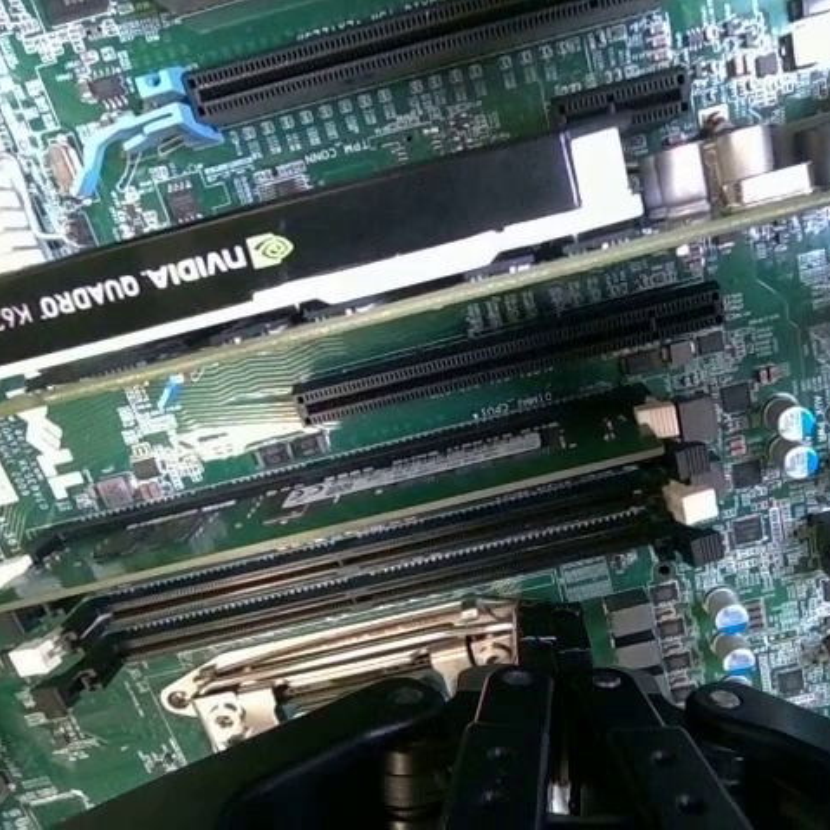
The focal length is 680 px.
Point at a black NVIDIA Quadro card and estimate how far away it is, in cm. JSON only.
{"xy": [409, 227], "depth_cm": 7.2}
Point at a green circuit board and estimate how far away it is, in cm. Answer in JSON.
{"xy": [813, 331], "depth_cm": 14.8}
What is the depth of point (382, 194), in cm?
7.1
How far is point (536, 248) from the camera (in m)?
0.07
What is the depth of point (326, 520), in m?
0.13
